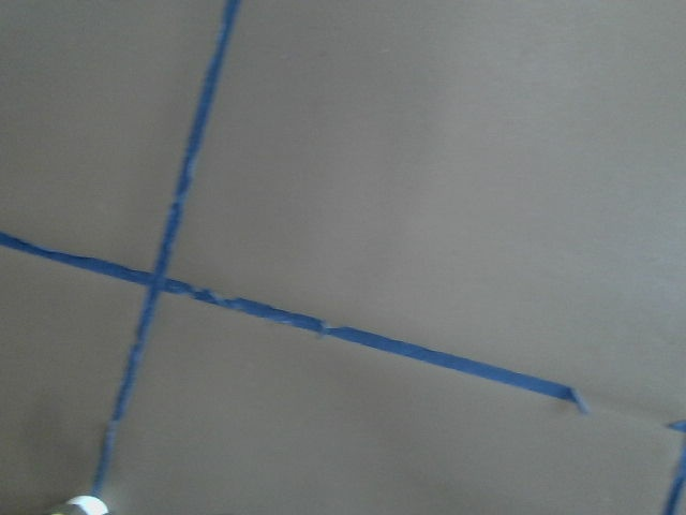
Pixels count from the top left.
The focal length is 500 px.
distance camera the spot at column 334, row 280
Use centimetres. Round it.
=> 35
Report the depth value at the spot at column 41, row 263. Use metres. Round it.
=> 0.36
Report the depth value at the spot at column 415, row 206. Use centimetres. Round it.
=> 35
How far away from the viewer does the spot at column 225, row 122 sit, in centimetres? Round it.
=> 35
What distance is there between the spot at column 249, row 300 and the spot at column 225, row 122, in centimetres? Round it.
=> 13
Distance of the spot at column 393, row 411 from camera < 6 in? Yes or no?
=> No
